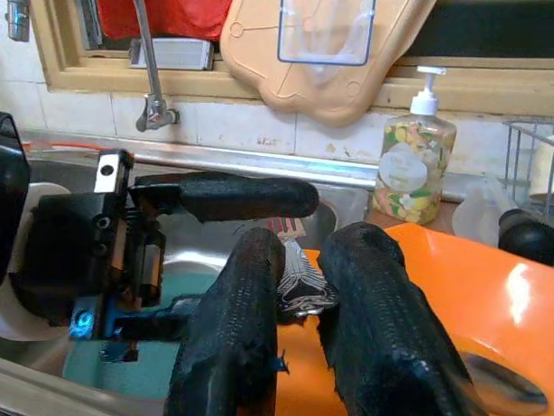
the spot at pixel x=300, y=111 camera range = 59.0 cm.
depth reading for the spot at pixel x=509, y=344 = 24.6 cm.
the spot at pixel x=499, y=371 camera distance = 23.1 cm.
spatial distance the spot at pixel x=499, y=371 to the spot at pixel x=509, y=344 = 2.4 cm.
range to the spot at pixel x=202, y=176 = 15.6 cm.
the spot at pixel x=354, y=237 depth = 8.7 cm.
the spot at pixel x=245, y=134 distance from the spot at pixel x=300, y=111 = 11.5 cm.
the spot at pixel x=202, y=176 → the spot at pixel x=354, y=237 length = 8.8 cm.
